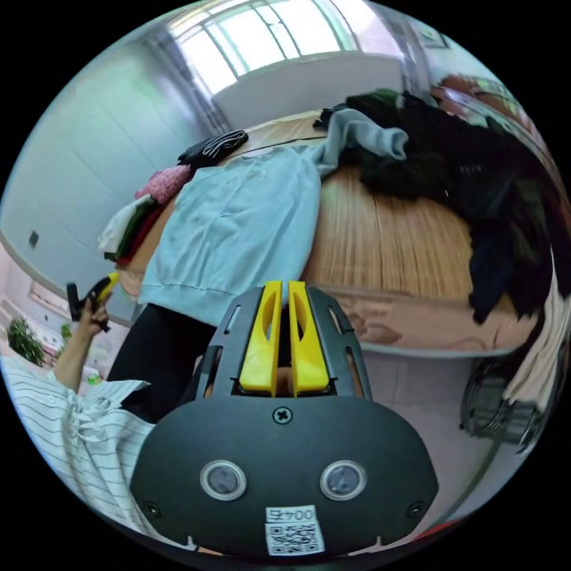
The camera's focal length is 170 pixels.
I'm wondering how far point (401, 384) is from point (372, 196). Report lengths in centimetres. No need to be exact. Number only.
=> 91
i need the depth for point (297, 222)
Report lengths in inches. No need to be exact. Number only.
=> 15
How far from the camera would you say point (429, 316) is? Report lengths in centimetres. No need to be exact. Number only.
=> 25
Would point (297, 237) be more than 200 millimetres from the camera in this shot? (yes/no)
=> yes
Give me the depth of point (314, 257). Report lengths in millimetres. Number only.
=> 345
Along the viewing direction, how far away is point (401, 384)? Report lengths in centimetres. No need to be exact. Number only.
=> 68
